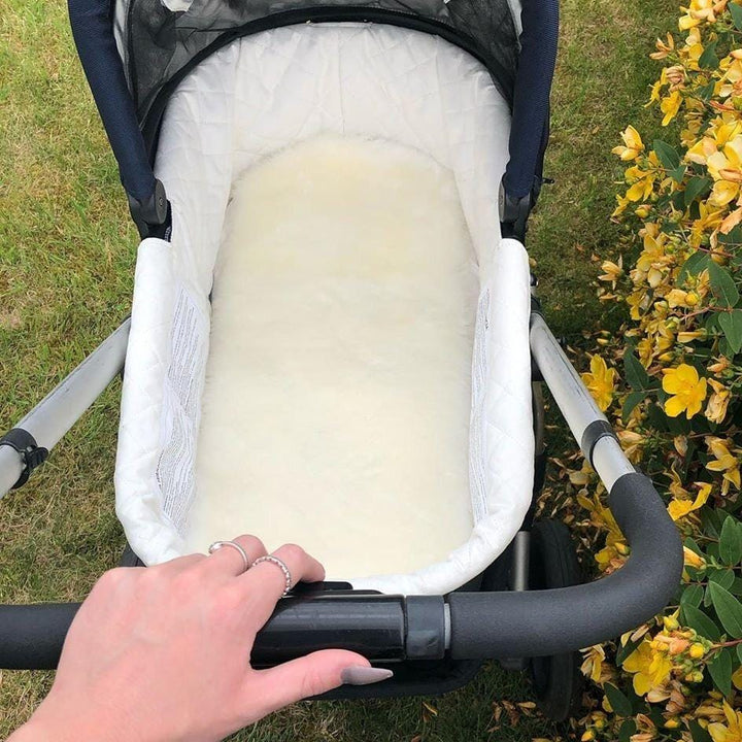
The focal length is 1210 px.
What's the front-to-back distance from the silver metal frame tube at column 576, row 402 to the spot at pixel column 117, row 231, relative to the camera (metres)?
0.58 m
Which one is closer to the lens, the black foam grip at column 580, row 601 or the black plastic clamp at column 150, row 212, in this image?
the black foam grip
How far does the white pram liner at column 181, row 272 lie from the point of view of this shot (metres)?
1.32 m
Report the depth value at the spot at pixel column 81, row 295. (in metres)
1.67 m
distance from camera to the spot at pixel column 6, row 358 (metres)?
1.65 m
